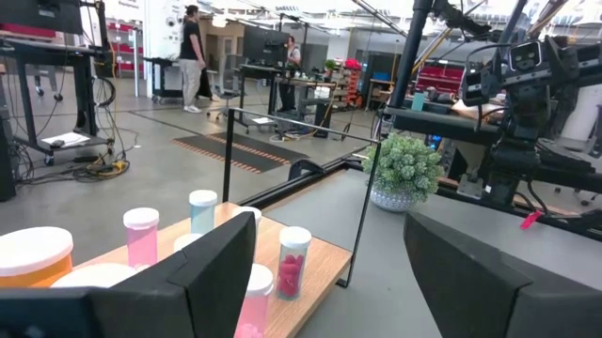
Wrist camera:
You're looking through the wrist camera. How would you move to aim straight at the round white cap at x=34, y=247?
[A] left by 19.6 cm / up by 6.5 cm [B] left by 19.6 cm / down by 6.5 cm [C] right by 19.6 cm / up by 6.5 cm [D] right by 19.6 cm / down by 6.5 cm
=> [B]
would 10 cm of forward travel leave the gripper short of the round white cap at x=34, y=247
[A] Yes [B] No
=> [B]
